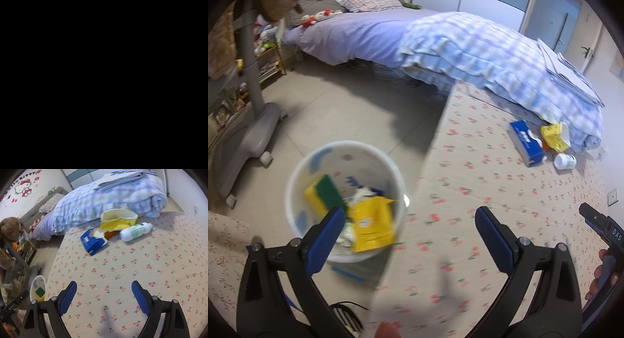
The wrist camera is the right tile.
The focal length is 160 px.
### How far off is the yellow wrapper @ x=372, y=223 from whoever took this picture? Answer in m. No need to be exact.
Somewhere near 0.21 m.

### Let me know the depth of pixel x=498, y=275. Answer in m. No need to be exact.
It's 0.16 m away.

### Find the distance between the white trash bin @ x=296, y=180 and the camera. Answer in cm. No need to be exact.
The depth is 21 cm.

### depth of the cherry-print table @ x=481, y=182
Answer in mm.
232 mm or so.

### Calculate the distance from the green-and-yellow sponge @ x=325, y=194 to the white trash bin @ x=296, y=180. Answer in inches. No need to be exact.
My estimate is 2 in.

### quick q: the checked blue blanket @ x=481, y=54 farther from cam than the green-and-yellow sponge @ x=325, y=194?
yep

